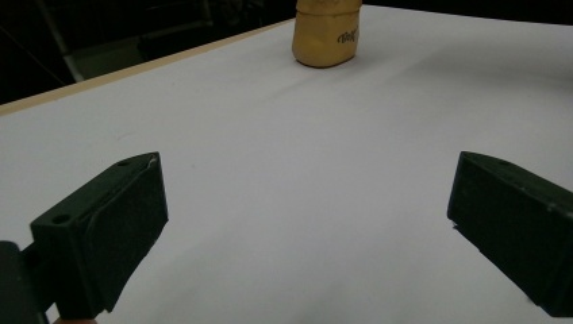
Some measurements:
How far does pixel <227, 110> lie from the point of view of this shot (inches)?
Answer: 11.4 in
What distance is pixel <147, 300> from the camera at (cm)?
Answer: 14.2 cm
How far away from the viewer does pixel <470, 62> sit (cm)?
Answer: 35.5 cm
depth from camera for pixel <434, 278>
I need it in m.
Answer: 0.144 m
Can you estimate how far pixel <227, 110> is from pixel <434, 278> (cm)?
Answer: 22.5 cm
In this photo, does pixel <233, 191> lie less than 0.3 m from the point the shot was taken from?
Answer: yes
